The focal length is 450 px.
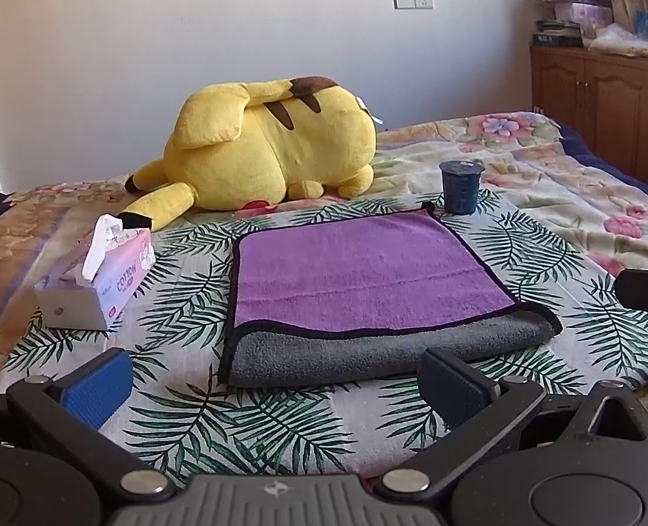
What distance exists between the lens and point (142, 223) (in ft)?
2.102

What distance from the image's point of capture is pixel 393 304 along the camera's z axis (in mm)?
435

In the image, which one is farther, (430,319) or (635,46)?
(635,46)

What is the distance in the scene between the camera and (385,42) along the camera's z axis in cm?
163.6

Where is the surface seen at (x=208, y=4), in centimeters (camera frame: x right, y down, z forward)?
(-42.1, -99.3, 144.9)

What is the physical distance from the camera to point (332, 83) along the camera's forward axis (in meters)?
0.784

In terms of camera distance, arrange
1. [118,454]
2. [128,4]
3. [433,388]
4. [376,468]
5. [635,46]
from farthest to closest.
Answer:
[128,4]
[635,46]
[376,468]
[433,388]
[118,454]

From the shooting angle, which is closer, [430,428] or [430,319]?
[430,428]

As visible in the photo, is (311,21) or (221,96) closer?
(221,96)

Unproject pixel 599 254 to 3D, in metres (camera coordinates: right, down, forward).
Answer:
(0.387, -0.009, 0.533)

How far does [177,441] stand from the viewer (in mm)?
294

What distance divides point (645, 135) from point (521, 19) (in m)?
0.836

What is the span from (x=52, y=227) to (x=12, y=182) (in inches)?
50.94

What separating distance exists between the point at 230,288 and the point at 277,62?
1394 millimetres

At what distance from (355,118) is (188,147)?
0.294 m

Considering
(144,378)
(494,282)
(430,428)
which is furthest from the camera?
(494,282)

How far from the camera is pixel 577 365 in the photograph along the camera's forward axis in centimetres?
33.0

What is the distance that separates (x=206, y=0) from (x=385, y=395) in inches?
64.60

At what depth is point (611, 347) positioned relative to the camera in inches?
13.36

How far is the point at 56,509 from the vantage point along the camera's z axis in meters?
0.047

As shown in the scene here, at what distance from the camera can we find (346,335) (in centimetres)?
37.5

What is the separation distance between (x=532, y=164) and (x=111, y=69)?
153.2 cm

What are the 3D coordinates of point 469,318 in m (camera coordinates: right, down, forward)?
(0.135, 0.051, 0.395)
